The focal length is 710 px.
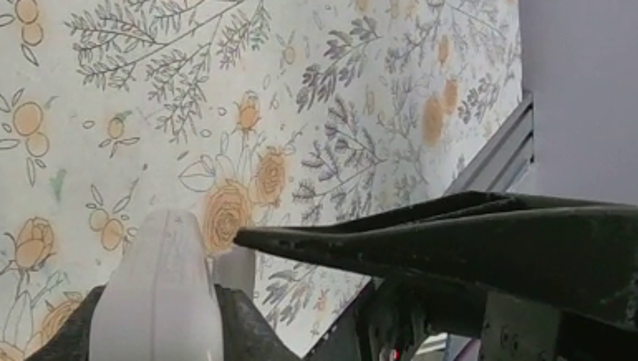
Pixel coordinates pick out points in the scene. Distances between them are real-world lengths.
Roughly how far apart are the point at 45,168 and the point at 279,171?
0.512ft

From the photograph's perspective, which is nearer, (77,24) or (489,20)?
(77,24)

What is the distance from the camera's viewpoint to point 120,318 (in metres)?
0.084

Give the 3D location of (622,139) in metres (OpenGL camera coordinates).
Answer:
(0.294, 0.039, -0.777)

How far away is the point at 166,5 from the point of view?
0.293 metres

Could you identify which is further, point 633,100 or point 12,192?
point 633,100

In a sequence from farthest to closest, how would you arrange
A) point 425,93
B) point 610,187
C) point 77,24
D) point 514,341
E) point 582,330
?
point 610,187
point 425,93
point 77,24
point 514,341
point 582,330

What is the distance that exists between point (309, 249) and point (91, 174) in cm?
10.5

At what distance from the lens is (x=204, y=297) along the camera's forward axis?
93 millimetres

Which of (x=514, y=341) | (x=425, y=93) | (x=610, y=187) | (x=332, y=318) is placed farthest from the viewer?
(x=610, y=187)

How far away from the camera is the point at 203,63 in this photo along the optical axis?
0.317m

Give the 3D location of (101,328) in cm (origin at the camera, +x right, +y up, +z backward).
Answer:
(-2.6, -1.8, -8.3)

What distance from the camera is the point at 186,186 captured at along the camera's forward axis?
0.311 m

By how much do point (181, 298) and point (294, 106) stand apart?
304mm

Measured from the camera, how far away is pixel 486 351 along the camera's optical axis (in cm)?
23.2

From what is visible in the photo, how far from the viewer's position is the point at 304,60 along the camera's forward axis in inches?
15.48

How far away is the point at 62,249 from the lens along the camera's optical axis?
25.1 centimetres

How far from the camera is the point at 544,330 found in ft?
0.647

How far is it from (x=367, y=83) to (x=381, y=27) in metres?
0.040

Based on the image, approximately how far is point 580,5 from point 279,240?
61.5cm

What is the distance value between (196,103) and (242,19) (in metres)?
0.054

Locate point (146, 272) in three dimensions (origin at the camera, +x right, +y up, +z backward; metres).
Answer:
(-0.025, -0.013, -0.098)
